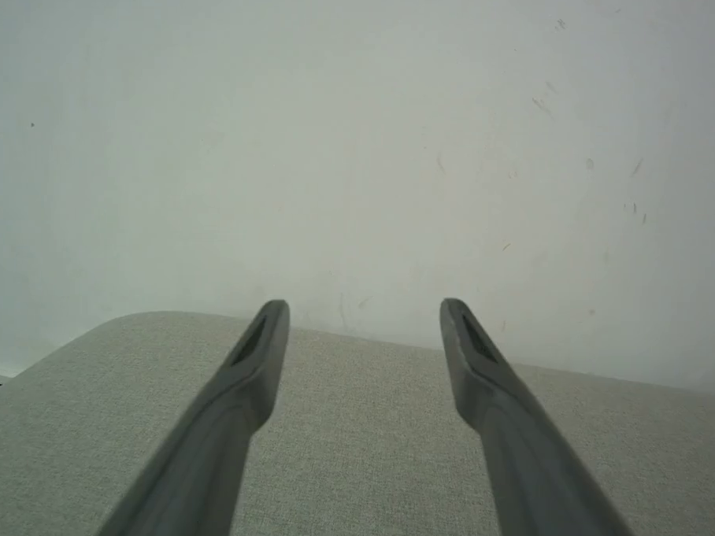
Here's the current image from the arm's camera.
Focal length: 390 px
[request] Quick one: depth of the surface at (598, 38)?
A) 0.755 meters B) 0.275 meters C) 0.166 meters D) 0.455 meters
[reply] D
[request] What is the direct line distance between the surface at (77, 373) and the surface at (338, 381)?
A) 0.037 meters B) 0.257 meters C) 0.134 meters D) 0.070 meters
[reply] B
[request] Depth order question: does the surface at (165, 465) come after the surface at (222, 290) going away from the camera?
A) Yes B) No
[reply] B
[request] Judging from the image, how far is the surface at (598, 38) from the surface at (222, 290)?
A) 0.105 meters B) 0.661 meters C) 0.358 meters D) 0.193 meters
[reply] B
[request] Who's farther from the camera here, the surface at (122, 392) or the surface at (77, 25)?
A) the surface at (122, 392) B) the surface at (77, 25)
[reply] B
